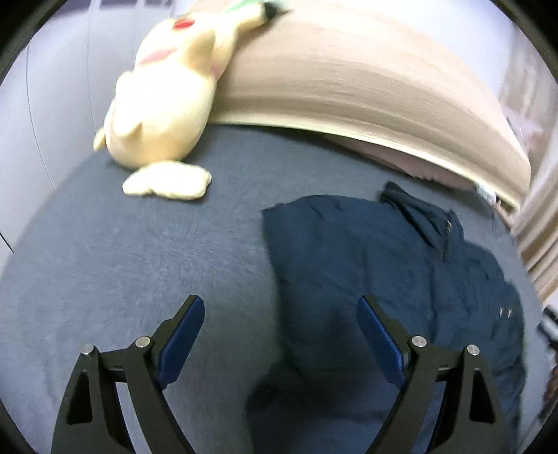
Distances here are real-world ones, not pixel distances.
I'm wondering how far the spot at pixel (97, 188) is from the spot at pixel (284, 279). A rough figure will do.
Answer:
30cm.
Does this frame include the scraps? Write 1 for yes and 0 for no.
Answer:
0
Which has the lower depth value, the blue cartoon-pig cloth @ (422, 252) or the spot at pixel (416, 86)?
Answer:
No blue cartoon-pig cloth in view.
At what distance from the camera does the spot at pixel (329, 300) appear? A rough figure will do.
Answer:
18cm.
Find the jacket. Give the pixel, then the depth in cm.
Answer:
(384, 266), 22cm
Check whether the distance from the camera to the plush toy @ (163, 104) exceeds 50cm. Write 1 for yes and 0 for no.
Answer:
0
